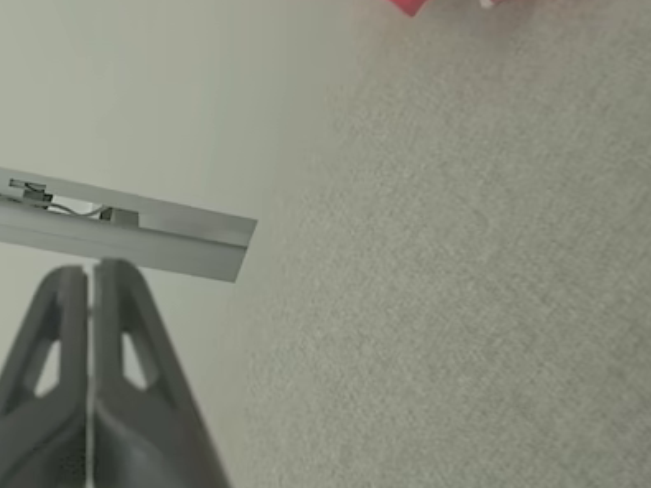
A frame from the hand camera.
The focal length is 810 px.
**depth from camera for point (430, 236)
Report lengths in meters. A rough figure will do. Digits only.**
0.30

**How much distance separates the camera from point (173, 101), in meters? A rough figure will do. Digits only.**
0.58

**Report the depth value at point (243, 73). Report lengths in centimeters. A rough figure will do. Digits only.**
59

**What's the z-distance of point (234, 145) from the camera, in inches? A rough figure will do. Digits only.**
24

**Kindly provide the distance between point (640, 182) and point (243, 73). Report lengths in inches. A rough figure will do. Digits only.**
16

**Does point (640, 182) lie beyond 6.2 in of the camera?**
Yes

